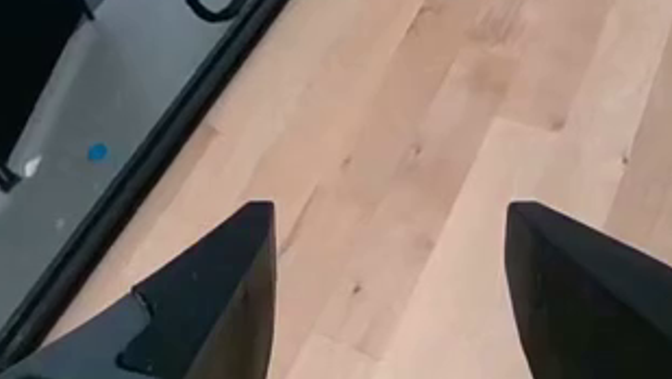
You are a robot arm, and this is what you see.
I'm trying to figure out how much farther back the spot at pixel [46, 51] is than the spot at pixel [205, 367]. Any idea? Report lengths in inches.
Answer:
66.5
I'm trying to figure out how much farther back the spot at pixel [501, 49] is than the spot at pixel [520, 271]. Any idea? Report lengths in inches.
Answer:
17.4
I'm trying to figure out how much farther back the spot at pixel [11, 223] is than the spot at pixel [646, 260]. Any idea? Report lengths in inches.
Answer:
59.3
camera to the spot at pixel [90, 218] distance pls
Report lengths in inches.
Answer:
19.9
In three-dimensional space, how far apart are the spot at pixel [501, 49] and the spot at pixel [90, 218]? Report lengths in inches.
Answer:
13.1
